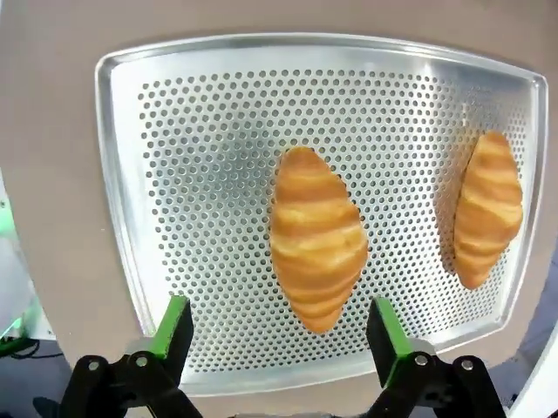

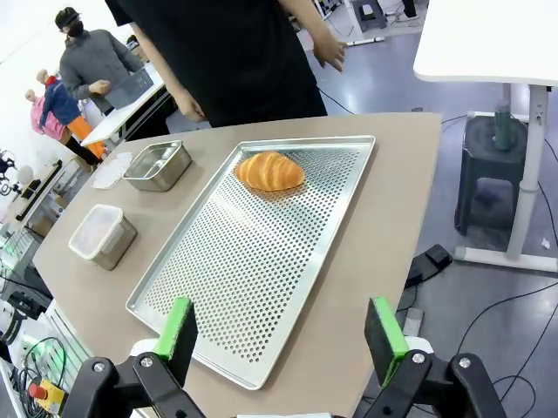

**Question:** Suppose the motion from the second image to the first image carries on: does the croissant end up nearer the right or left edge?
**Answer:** right

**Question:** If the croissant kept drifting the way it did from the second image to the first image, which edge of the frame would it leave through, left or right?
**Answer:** right

